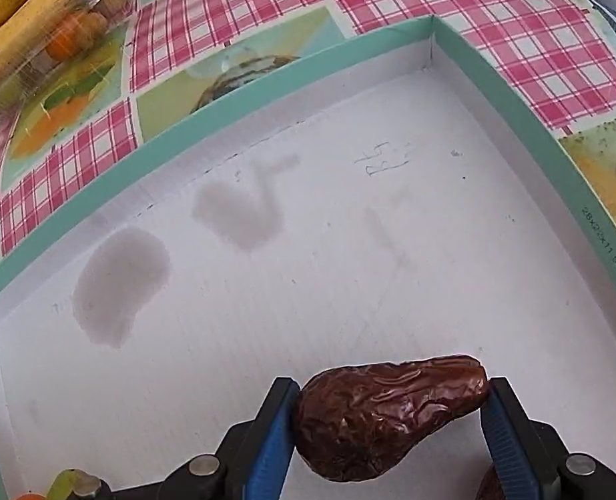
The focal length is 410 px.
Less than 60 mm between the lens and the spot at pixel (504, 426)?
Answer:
no
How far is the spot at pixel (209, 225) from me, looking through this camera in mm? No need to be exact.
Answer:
169 mm
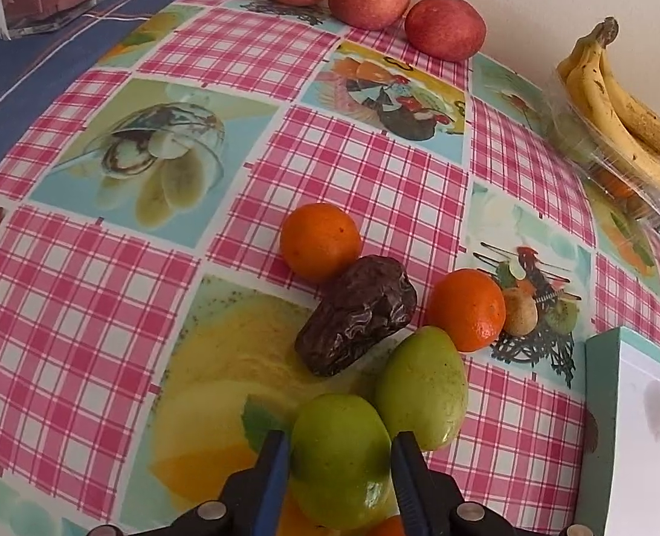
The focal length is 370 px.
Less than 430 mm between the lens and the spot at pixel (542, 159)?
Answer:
yes
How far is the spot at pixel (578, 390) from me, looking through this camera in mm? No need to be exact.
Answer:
184 mm
